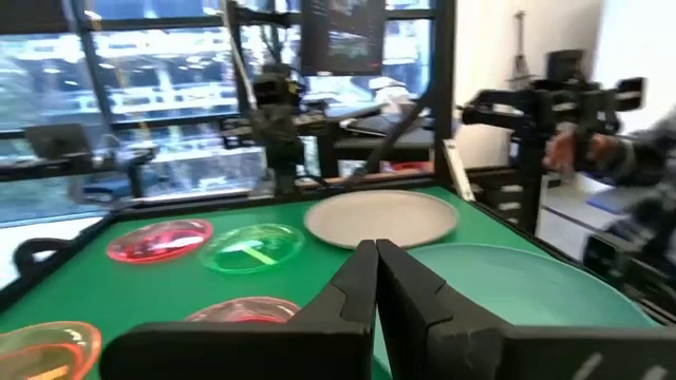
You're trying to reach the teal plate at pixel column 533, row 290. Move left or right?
Right

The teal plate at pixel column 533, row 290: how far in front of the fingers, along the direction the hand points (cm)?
22.8 centimeters

